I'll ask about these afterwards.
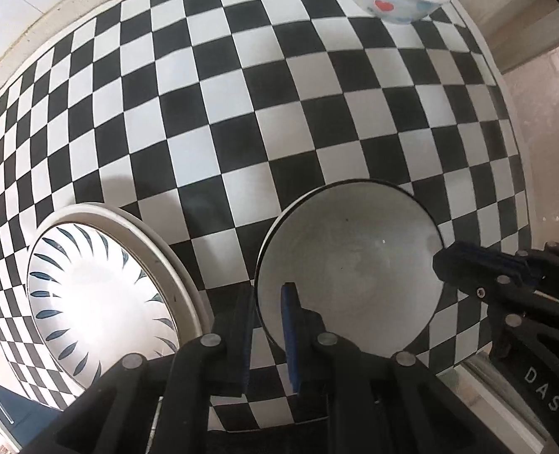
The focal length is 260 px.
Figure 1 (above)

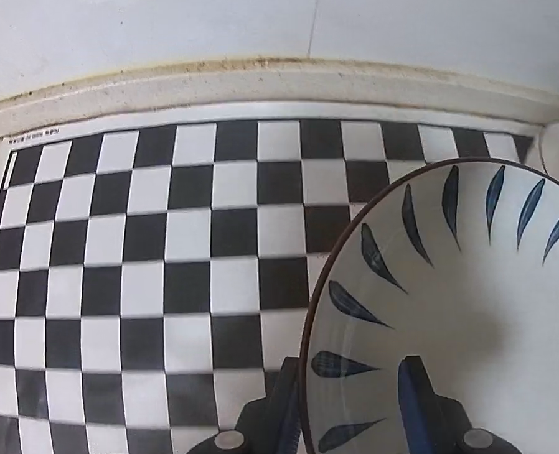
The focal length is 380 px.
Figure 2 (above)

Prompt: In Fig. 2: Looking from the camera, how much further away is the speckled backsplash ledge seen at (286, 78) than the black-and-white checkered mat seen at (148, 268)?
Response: about 6.2 cm

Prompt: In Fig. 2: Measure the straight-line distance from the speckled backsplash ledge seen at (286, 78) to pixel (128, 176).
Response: about 16.5 cm

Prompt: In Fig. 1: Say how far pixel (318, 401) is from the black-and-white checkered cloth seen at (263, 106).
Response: about 26.3 cm

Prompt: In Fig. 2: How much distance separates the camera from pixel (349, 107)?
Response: about 33.6 cm

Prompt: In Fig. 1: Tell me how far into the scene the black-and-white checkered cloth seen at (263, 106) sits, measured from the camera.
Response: about 18.1 cm

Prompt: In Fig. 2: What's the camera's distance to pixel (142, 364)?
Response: about 25.2 cm

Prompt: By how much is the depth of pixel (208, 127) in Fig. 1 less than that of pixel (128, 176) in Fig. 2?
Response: 12.5 cm

